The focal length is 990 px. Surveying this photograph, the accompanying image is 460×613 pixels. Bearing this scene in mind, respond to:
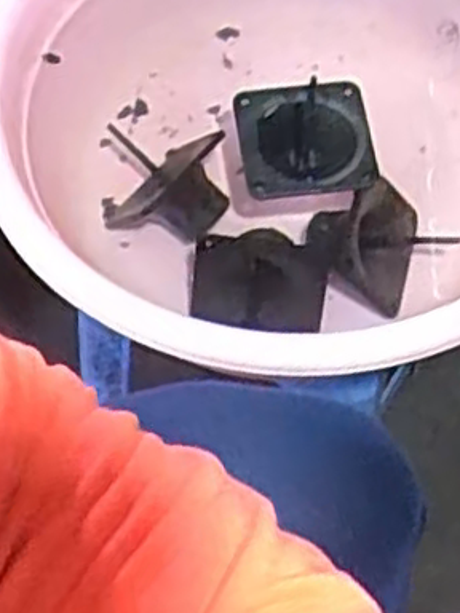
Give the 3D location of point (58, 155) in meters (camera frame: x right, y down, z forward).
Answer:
(-0.129, -0.111, 0.751)

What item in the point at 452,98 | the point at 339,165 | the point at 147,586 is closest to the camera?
the point at 147,586

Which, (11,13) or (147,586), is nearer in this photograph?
(147,586)

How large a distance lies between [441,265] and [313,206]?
10.7 centimetres

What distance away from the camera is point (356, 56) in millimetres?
834

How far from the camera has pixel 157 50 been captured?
81.8cm

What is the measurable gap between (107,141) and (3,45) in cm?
10.6

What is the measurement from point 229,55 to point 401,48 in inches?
5.43

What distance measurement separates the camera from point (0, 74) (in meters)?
0.72

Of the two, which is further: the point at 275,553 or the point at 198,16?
the point at 198,16

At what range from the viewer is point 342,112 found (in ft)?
2.46

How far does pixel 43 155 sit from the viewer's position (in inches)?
29.22

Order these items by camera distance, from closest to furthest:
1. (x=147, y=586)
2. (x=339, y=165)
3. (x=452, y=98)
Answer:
(x=147, y=586), (x=339, y=165), (x=452, y=98)

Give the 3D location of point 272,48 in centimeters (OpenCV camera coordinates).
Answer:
(3.3, -20.7, 83.4)

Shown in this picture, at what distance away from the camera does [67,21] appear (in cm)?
77.7

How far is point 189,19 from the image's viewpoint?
2.724 ft

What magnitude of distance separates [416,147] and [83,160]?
263mm

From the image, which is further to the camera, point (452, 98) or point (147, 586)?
point (452, 98)

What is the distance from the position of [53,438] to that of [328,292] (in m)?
0.46

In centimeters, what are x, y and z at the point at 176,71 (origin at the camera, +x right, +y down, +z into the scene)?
(-4.4, -18.8, 82.6)

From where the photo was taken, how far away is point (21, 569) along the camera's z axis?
0.26 metres

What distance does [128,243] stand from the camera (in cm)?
74.4

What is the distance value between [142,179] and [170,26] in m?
0.13
